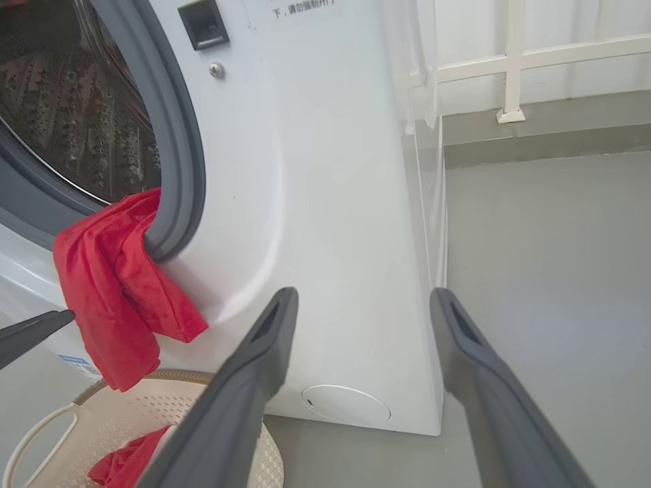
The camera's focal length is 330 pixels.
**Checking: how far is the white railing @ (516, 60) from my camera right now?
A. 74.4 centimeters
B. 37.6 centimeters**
A

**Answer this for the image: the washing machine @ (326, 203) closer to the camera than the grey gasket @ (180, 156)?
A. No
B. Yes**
B

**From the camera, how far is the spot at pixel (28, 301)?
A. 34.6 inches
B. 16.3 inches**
B

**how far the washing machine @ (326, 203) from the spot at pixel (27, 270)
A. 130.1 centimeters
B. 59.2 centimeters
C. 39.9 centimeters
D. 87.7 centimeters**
C

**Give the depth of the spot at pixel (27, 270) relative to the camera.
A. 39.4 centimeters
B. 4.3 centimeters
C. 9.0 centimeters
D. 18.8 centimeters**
A

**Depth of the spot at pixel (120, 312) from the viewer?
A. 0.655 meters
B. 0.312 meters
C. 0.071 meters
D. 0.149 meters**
B

